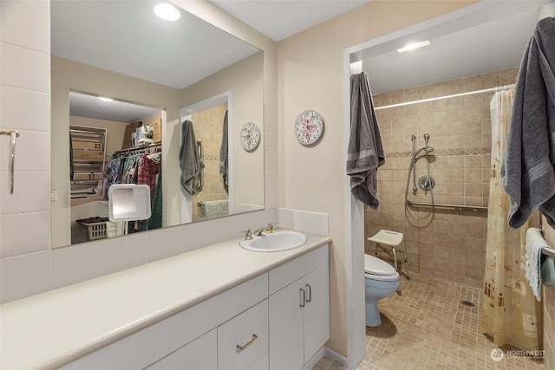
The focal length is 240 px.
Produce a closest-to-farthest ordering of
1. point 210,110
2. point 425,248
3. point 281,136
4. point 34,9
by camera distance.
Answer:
point 34,9 → point 210,110 → point 281,136 → point 425,248

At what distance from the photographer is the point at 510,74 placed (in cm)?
231

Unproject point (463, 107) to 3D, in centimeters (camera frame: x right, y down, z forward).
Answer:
(200, -83, 256)

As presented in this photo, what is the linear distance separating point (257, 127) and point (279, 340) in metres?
1.39

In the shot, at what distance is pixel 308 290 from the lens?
144 cm

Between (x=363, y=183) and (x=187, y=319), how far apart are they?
1177 millimetres

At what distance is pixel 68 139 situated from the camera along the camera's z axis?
3.37 feet

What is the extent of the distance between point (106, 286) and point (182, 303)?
1.30 ft

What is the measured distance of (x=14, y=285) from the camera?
34.3 inches

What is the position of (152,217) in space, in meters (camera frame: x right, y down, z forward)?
(-0.67, 0.17, 1.26)

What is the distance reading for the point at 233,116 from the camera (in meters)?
1.74

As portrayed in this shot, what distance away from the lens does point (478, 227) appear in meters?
2.53

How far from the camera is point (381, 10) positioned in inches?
55.4

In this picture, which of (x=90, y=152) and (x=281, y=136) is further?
(x=281, y=136)

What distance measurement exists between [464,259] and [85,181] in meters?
3.40

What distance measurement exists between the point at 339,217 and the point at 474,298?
6.32 ft

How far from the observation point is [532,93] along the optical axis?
929 millimetres

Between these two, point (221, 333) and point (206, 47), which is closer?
point (221, 333)

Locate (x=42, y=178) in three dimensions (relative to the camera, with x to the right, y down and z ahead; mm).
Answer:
(-932, -27, 941)

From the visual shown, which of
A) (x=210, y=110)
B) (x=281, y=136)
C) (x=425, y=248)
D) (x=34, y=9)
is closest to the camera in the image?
(x=34, y=9)

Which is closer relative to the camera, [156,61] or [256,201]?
[156,61]

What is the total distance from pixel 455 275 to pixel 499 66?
2.19 metres

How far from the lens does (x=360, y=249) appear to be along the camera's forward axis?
1.63 metres
